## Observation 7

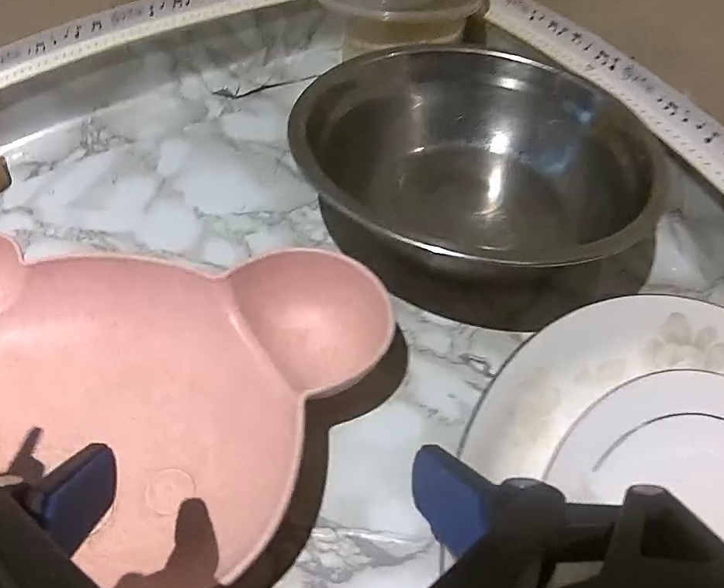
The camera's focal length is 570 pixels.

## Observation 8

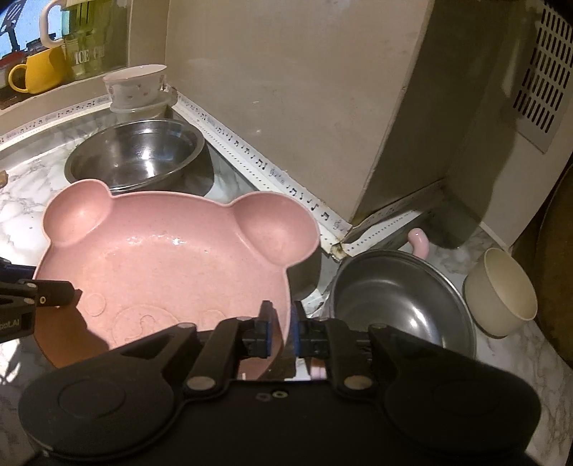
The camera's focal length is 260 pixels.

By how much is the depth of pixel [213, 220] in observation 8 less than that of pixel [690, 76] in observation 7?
67 millimetres
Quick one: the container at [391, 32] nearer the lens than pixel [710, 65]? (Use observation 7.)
no
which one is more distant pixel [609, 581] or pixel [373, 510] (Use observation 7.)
pixel [373, 510]
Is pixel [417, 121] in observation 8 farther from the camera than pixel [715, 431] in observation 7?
no
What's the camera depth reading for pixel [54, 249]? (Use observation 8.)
157 millimetres
